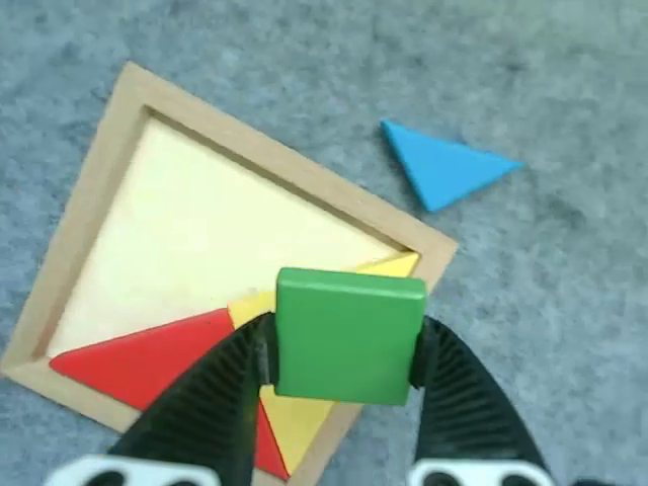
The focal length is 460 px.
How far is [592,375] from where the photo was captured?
168mm

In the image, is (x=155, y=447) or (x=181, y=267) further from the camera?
(x=181, y=267)

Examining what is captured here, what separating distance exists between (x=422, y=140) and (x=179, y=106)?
77 mm

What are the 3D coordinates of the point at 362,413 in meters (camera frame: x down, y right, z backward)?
(0.064, 0.010, -0.172)

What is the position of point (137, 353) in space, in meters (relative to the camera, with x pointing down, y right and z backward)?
(0.038, -0.068, -0.157)

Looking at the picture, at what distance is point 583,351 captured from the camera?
0.547 feet

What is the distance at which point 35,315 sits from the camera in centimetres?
15.7

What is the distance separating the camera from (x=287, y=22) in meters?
0.15

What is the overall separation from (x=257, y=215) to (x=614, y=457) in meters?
0.16

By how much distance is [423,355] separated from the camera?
111 millimetres

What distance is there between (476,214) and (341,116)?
0.06 meters

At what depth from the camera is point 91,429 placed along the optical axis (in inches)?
6.87

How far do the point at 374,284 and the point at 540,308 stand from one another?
0.08 meters

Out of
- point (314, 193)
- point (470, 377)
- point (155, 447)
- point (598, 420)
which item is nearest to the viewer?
point (155, 447)

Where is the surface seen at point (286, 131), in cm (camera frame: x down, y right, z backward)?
(-3.8, -1.7, -15.3)

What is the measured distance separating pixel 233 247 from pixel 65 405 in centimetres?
8.3

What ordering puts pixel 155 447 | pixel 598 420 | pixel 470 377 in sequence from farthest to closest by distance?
pixel 598 420 → pixel 470 377 → pixel 155 447

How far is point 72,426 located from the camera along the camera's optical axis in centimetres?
17.4

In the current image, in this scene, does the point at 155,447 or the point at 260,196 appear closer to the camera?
the point at 155,447

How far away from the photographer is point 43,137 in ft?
0.50

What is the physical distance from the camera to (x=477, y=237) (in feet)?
0.52

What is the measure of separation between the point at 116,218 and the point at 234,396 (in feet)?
0.30

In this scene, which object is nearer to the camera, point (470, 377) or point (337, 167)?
point (470, 377)
